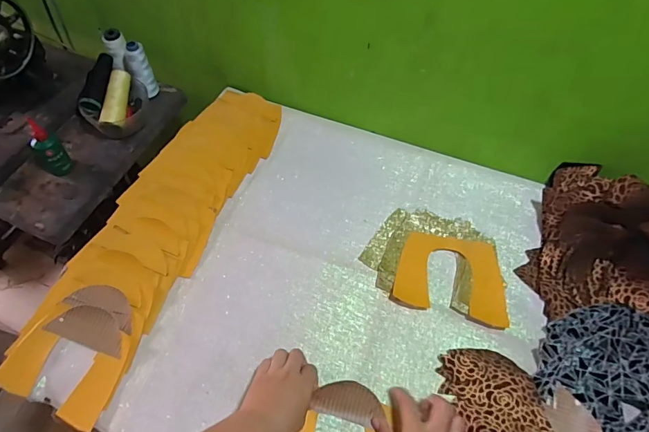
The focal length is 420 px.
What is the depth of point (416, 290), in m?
0.586
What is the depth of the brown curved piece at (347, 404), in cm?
51.0
